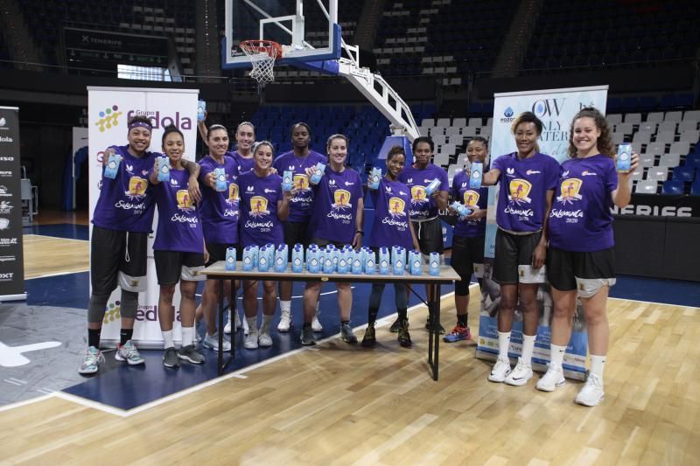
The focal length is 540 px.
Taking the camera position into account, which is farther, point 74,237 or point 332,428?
point 74,237

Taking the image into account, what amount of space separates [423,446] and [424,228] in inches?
96.3

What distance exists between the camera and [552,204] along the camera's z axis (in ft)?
12.2

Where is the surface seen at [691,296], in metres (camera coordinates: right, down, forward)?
(4.50, 0.84, 7.05)

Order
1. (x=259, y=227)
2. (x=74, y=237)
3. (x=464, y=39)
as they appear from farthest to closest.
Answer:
(x=464, y=39) → (x=74, y=237) → (x=259, y=227)

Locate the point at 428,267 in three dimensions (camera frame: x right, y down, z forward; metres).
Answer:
(0.60, 0.27, 4.10)

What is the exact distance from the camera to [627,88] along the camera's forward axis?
13.3 m

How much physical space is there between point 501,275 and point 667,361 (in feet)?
5.99

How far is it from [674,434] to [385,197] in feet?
8.75

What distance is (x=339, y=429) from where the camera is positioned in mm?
3119

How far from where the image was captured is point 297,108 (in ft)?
58.5

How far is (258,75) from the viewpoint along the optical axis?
27.6 ft

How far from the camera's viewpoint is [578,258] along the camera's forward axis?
11.6 ft

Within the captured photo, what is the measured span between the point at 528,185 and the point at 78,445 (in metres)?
3.22

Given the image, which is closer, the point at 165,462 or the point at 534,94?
the point at 165,462

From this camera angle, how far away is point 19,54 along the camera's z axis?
53.4 ft

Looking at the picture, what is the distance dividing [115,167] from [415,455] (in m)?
2.72

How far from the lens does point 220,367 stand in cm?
396

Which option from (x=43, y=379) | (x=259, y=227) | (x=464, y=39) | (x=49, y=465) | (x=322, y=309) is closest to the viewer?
(x=49, y=465)

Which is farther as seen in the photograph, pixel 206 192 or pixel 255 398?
pixel 206 192

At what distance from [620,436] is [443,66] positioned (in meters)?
14.9

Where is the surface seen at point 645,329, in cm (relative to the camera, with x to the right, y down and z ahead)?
(303, 99, 550)

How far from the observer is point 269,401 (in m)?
3.50
